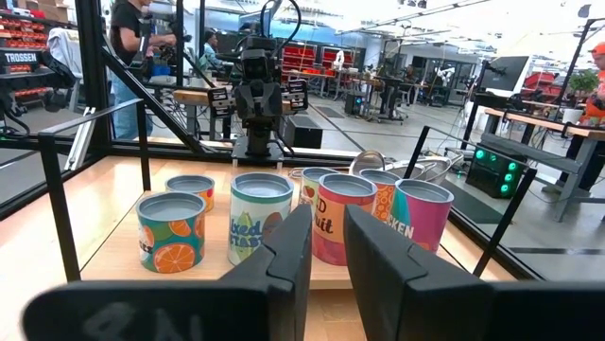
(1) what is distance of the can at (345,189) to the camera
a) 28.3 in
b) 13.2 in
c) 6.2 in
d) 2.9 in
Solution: b)
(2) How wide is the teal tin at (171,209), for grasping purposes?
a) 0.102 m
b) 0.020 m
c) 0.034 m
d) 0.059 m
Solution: d)
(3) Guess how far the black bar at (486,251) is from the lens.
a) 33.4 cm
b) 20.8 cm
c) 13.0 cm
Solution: a)
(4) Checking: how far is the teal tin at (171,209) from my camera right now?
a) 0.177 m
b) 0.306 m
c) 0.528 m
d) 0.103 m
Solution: b)
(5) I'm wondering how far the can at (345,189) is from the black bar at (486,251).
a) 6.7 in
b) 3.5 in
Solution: a)
